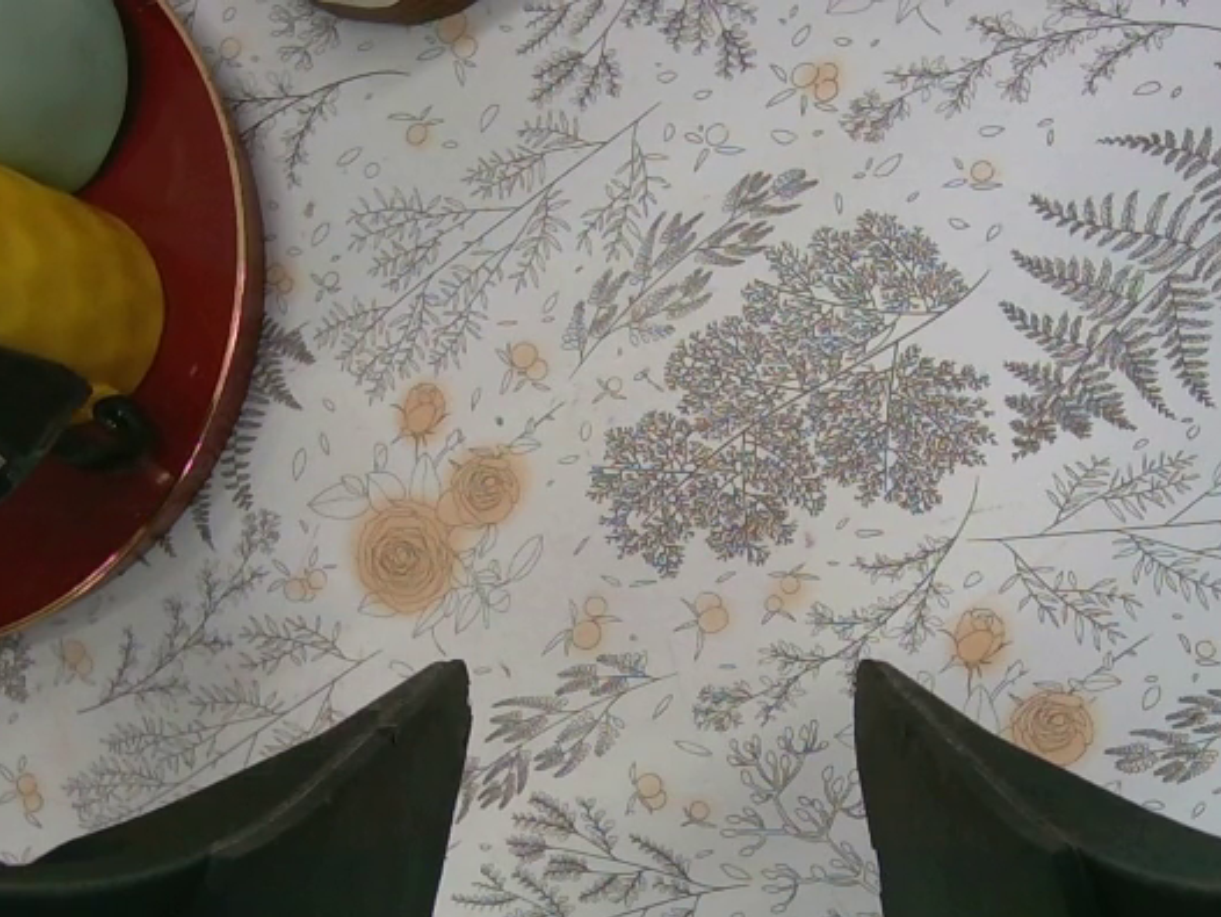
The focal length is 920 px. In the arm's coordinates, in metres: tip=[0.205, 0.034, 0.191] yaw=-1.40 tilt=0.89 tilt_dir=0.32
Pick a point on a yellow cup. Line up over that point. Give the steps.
Yellow cup: pixel (33, 272)
Spot straight below the gripper: (758, 621)
Gap right in the picture ≈ -0.232 m
Gap up in the picture ≈ 0.117 m
Picture right, in the arm's axes = (cos(yaw), sin(yaw)) = (cos(-1.40), sin(-1.40)) = (0.170, -0.985)
Picture up, in the arm's axes = (-sin(yaw), cos(yaw)) = (0.985, 0.170)
Move = gap right * picture right + gap up * picture up = -0.232 * (0.170, -0.985) + 0.117 * (0.985, 0.170) = (0.076, 0.248) m
New position = tip + move = (0.205, 0.034) + (0.076, 0.248) = (0.281, 0.282) m
Length of the move = sqrt(0.076^2 + 0.248^2) = 0.259 m
Lined up before the move (within 0.02 m)? 0.259 >= 0.02, so no
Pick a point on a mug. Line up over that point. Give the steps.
Mug: pixel (24, 75)
Spot straight below the gripper: (758, 621)
Gap right in the picture ≈ -0.260 m
Gap up in the picture ≈ 0.198 m
Picture right, in the arm's axes = (cos(yaw), sin(yaw)) = (cos(-1.40), sin(-1.40)) = (0.170, -0.985)
Picture up, in the arm's axes = (-sin(yaw), cos(yaw)) = (0.985, 0.170)
Move = gap right * picture right + gap up * picture up = -0.260 * (0.170, -0.985) + 0.198 * (0.985, 0.170) = (0.151, 0.290) m
New position = tip + move = (0.205, 0.034) + (0.151, 0.290) = (0.356, 0.324) m
Length of the move = sqrt(0.151^2 + 0.290^2) = 0.327 m
Lined up before the move (within 0.02 m)? 0.327 >= 0.02, so no
